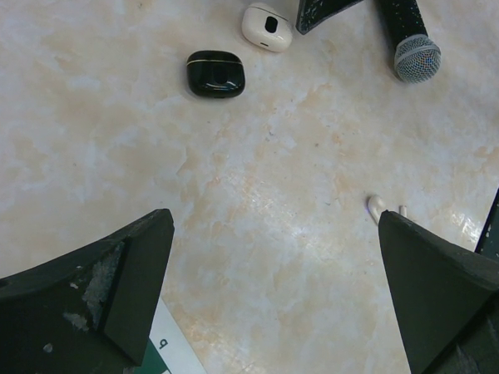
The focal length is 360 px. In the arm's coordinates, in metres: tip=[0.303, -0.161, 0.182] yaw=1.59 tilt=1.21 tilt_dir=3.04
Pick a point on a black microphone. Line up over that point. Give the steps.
Black microphone: pixel (417, 53)
Going straight down, the gripper lands at: (208, 258)
Offset right in the picture ≈ 0.210 m
Offset up in the picture ≈ 0.225 m
Picture right, in the arm's axes = (cos(yaw), sin(yaw)) = (cos(1.59), sin(1.59)) = (-0.019, 1.000)
Picture up, in the arm's axes = (-sin(yaw), cos(yaw)) = (-1.000, -0.019)
Move = offset right * picture right + offset up * picture up = 0.210 * (-0.019, 1.000) + 0.225 * (-1.000, -0.019) = (-0.229, 0.206) m
New position = tip + move = (0.303, -0.161) + (-0.229, 0.206) = (0.074, 0.045) m
Length of the move = sqrt((-0.229)^2 + 0.206^2) = 0.308 m
Lined up to begin with (within 0.02 m)? 0.308 >= 0.02, so no
